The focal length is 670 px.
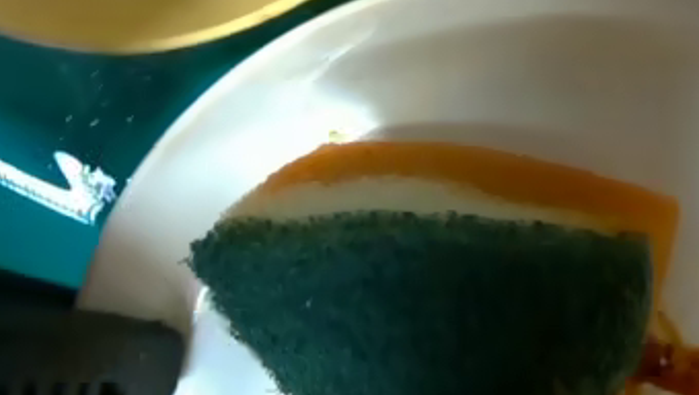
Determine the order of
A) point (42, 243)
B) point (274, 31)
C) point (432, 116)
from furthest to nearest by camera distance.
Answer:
point (42, 243)
point (274, 31)
point (432, 116)

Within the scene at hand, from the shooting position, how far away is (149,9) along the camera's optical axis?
0.12m

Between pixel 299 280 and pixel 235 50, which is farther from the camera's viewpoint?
pixel 235 50

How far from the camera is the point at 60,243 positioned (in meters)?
0.16

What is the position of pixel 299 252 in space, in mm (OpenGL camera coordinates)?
(-6, -6, -80)

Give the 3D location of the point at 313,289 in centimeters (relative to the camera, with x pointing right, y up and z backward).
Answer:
(-0.4, -1.1, -7.9)

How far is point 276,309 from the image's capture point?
3.22 inches

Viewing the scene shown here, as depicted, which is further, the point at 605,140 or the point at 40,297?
the point at 40,297

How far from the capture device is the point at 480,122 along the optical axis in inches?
3.75

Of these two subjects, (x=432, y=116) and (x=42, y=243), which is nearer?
(x=432, y=116)

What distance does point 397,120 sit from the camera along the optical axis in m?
0.10

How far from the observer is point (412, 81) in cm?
9.7

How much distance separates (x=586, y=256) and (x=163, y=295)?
0.08 metres

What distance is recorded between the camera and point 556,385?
0.07 m

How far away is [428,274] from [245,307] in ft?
0.08

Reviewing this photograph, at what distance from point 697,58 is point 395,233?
0.04 meters

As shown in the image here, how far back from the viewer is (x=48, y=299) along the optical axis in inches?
4.59

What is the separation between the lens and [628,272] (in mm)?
77

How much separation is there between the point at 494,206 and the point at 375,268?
0.02m

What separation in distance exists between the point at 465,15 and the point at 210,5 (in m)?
0.04

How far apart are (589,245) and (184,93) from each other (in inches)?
3.48

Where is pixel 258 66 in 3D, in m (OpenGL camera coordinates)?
(-0.013, 0.019, -0.102)

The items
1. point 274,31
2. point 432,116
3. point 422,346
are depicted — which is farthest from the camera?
point 274,31
